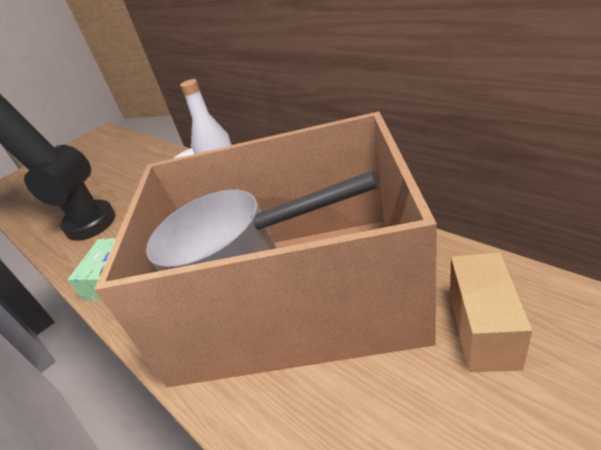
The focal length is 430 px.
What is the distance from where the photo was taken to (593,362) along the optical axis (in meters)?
0.54

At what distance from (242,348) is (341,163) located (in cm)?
35.5

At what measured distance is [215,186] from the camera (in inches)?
29.71

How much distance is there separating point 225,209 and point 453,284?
0.36 m

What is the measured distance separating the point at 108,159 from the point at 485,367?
4.027 feet

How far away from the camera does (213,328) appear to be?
550mm

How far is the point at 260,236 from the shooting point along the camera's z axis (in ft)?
1.89

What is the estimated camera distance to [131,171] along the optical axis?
1238mm

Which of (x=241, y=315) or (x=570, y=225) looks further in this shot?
(x=570, y=225)

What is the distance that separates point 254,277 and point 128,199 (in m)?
0.74

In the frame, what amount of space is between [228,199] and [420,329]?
33.9cm

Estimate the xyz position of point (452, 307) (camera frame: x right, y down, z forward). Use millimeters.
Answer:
(225, 123, 640)

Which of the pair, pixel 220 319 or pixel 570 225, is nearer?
pixel 220 319

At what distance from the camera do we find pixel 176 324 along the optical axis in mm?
540

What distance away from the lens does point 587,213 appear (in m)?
0.87

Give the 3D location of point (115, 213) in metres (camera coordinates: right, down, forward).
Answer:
(-0.467, -0.028, 1.055)

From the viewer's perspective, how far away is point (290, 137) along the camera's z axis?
0.71m

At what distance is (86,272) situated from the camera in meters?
0.79

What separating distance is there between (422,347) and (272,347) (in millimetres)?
210

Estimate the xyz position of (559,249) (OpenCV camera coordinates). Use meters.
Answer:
(0.560, 0.053, 0.955)
